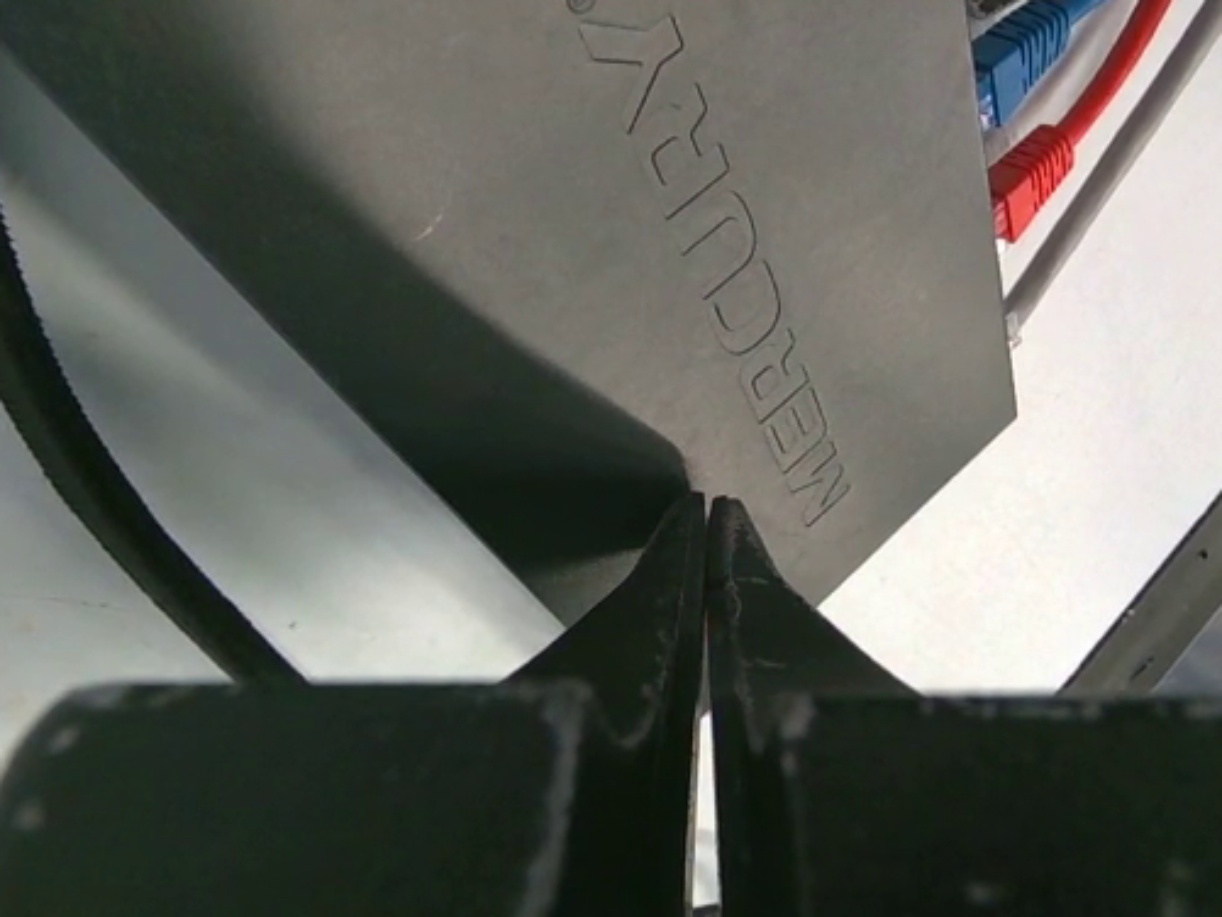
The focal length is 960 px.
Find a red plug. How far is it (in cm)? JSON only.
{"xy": [1035, 179], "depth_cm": 18.8}
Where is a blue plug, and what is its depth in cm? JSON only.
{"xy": [1023, 49], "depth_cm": 16.7}
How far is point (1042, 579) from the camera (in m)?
0.34
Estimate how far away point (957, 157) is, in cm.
15.4
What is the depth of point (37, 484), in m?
0.11
